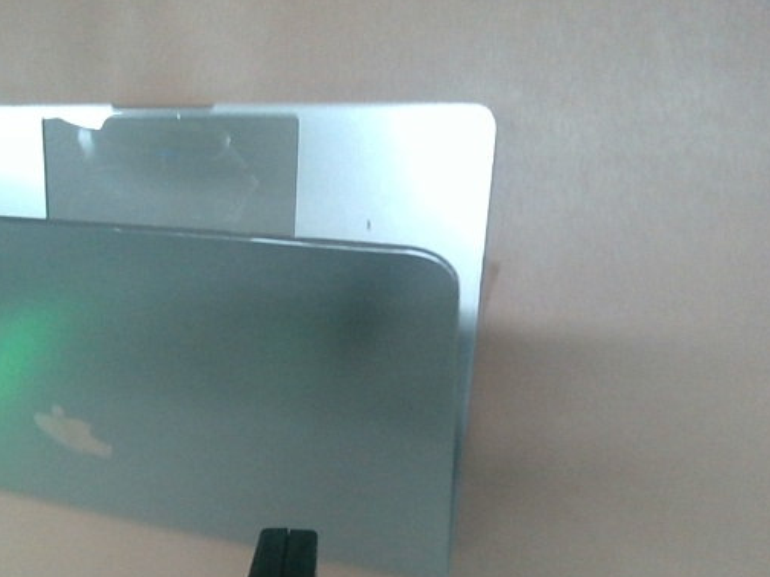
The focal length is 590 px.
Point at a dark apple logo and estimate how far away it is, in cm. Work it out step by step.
Position in the image: (74, 434)
Endpoints: (38, 412), (110, 456)
Size in pixels = sqrt((110 - 38)**2 + (456 - 412)**2) = 84 px
True size ~ 4.4 cm
Distance from the camera = focal length * true size / size in pixels = 590 * 4.4 / 84 = 30.9 cm
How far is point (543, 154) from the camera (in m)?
0.236
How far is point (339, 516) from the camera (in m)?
0.279
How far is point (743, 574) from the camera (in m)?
0.245
